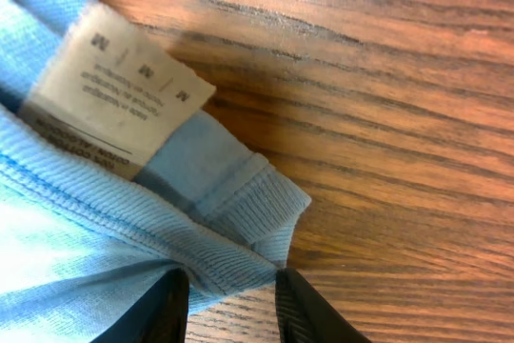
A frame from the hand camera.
[request] Determine the left-right offset of the small white label at (116, 94) from the fingertips. I need it in cm. Roughly is fine. Reply in plain English.
[reply] My estimate is 3 centimetres to the left.
[request] Which ways, and how much each, should the gripper shift so its fingertips land on the blue cloth at (57, 236) in cm? Roughly is fine. Reply in plain English.
[reply] Travel 5 centimetres to the left, 1 centimetre up and 1 centimetre forward.
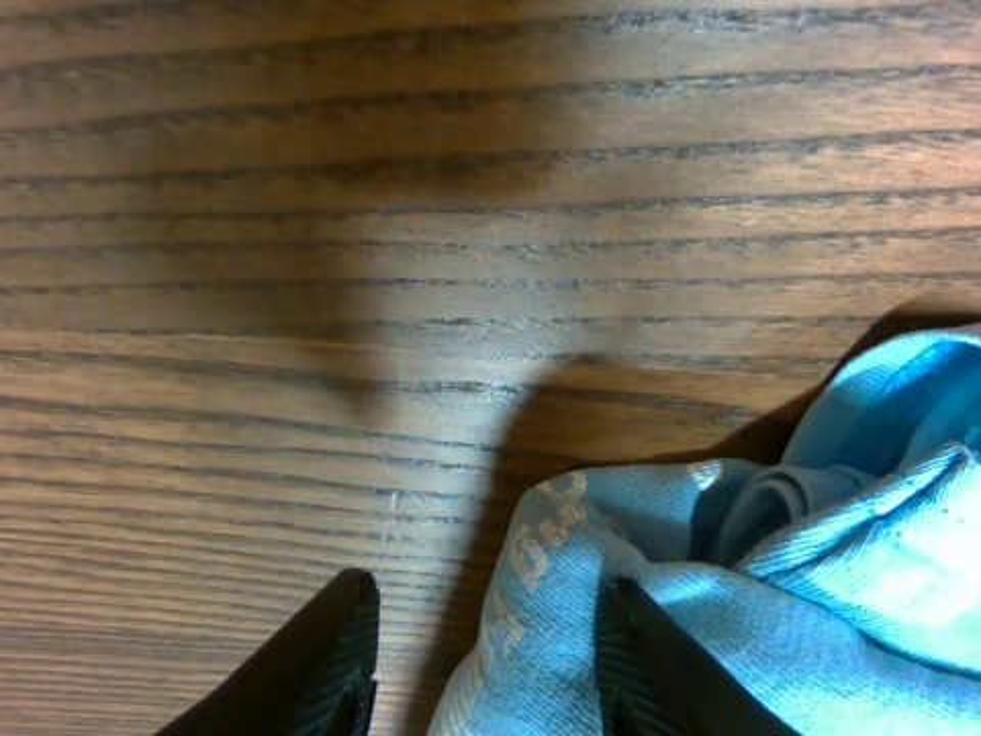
[request] Determine the left-right offset of the blue cloth at (910, 593) from the fingertips. I need it in cm. Roughly is fine. Reply in plain English.
[reply] My estimate is 6 centimetres to the right.
